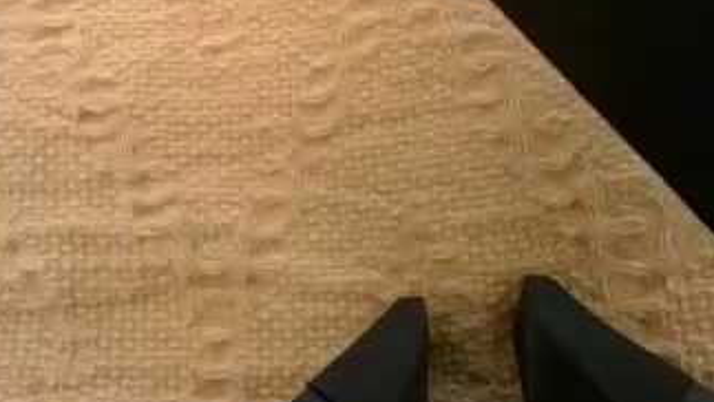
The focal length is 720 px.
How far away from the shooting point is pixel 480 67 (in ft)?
0.377

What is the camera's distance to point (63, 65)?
0.458ft

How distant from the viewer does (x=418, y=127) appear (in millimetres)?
123

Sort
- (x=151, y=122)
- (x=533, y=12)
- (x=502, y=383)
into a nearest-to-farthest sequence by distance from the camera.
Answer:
(x=533, y=12) → (x=502, y=383) → (x=151, y=122)

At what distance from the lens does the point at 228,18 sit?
0.137 metres

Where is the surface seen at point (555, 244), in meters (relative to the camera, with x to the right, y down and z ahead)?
(0.030, 0.006, 0.104)

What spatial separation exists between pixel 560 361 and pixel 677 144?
1.31 inches

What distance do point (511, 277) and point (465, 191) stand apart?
1.5 centimetres

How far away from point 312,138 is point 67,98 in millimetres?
48

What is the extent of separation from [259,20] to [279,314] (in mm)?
55

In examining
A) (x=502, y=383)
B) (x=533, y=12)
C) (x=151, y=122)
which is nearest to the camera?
(x=533, y=12)

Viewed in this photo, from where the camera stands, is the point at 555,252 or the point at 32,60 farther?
the point at 32,60

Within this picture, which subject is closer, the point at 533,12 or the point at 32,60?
the point at 533,12

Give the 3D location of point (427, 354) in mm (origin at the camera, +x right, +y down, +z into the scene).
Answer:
(10, 21, 96)

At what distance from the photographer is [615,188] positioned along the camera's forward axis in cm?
10.4

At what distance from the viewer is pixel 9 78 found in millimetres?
140

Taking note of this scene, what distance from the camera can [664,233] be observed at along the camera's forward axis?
0.101 m

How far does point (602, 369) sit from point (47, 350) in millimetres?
92

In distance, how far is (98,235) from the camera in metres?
0.128

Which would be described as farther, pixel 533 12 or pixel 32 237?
pixel 32 237

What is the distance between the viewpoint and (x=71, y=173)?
0.434 feet

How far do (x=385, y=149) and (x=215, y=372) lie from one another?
0.046 meters

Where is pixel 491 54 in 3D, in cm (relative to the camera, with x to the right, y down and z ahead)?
(2.2, -2.4, 11.4)
